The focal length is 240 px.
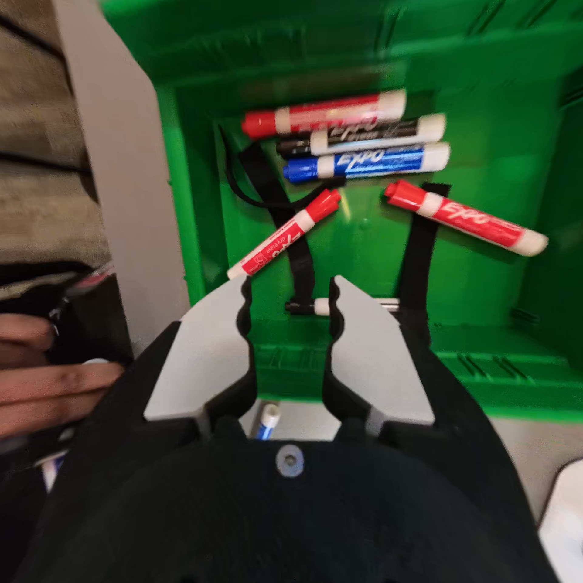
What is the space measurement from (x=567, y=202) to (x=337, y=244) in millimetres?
160

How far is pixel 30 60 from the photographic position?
0.91 meters

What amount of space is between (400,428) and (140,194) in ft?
0.94

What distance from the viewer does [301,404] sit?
279 millimetres

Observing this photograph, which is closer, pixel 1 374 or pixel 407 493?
pixel 407 493

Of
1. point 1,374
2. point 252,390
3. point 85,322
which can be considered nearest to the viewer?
point 252,390

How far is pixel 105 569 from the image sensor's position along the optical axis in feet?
0.12

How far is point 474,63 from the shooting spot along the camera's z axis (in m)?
0.15

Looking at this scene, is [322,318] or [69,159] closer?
[322,318]

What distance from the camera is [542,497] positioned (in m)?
0.26

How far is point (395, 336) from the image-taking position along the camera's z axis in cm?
8.9

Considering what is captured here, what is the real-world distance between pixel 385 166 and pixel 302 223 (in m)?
0.07

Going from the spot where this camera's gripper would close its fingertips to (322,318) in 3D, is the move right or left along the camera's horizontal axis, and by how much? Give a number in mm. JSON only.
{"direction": "right", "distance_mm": 32}

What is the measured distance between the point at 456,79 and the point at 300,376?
0.23 metres

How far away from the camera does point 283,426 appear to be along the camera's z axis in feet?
0.95

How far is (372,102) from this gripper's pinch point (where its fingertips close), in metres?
0.14

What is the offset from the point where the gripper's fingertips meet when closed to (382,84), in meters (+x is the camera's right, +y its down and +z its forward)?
(0.063, -0.135, 0.022)

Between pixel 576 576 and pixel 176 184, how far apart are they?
57.4 centimetres

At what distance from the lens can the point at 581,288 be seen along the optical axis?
0.16m

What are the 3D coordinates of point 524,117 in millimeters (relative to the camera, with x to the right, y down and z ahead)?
(169, -126, 177)

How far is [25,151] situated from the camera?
100.9 cm

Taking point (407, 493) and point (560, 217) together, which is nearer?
point (407, 493)

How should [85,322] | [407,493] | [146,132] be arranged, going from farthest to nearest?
1. [85,322]
2. [146,132]
3. [407,493]

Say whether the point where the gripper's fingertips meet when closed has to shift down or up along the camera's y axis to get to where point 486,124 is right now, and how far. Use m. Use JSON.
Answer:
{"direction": "up", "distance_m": 0.118}

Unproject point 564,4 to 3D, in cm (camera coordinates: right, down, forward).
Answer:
(12.8, -13.5, 11.5)

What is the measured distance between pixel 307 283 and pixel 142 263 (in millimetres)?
181

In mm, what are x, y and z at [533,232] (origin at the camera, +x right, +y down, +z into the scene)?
(181, -44, 183)
